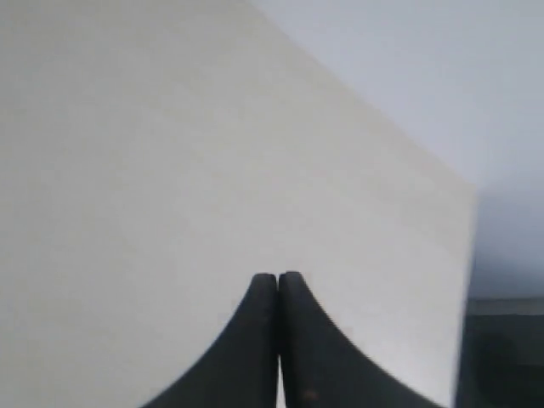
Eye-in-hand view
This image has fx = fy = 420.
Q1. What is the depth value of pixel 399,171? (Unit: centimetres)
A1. 66.0 centimetres

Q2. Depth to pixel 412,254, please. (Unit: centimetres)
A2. 63.4 centimetres

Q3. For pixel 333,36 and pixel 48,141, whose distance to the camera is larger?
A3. pixel 333,36

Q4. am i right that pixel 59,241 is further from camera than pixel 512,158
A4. no

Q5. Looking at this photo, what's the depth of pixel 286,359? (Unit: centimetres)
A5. 9.3 centimetres

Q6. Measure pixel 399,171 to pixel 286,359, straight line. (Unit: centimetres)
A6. 60.4 centimetres

